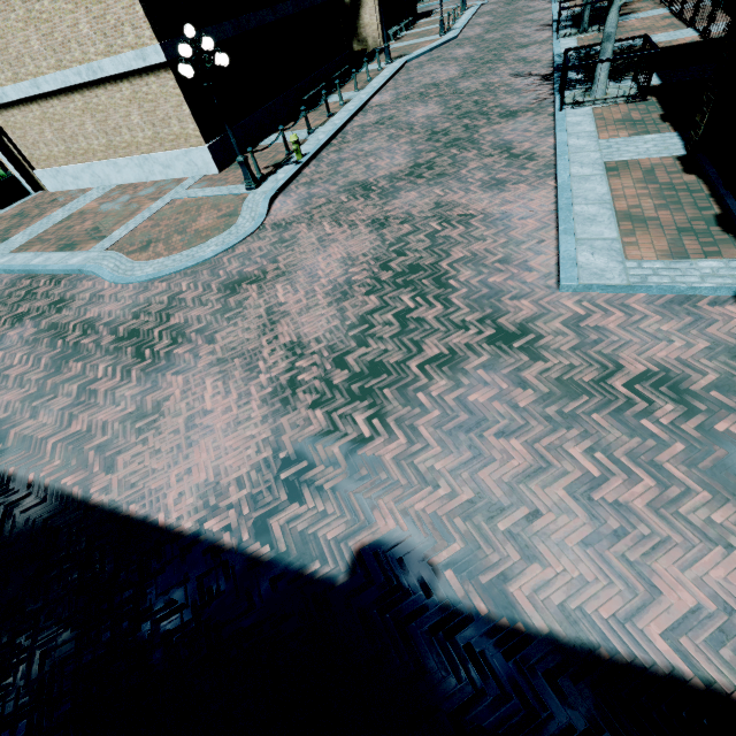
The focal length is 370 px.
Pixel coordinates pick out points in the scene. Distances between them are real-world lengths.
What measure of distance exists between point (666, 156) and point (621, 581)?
8.52m

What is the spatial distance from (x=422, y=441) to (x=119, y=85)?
15109mm

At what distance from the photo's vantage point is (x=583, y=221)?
651 cm

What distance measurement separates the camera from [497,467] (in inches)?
157

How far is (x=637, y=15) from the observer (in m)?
16.4

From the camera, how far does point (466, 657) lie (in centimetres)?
298

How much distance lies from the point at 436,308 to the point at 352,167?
7386 mm

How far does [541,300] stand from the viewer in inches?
220

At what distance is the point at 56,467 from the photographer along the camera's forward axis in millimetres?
5254

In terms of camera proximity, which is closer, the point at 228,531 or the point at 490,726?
the point at 490,726

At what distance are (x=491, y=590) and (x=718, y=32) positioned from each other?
19.4m

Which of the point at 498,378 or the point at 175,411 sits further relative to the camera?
the point at 175,411

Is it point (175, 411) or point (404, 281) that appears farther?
point (404, 281)

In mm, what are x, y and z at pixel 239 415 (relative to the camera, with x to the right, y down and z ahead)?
(-1820, 677, 5223)

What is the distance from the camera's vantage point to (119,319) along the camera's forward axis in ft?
25.4

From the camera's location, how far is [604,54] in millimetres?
9836

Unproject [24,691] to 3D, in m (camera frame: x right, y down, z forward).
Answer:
(-3.21, 3.02, 3.44)

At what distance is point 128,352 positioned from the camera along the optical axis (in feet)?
22.4

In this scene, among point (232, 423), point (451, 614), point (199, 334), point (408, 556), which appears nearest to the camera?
point (451, 614)

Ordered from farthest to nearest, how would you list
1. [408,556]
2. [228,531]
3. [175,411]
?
[175,411] → [228,531] → [408,556]

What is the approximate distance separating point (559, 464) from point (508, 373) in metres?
1.33

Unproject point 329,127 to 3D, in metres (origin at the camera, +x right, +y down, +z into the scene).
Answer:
(-1.48, -9.23, 14.10)

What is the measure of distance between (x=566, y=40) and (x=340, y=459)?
21.0 metres
